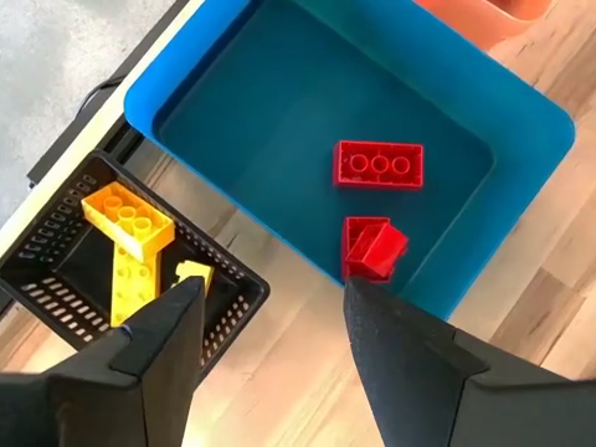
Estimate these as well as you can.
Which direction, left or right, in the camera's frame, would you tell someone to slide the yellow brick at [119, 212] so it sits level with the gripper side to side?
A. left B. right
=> B. right
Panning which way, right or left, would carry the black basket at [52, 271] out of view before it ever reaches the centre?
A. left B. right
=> B. right
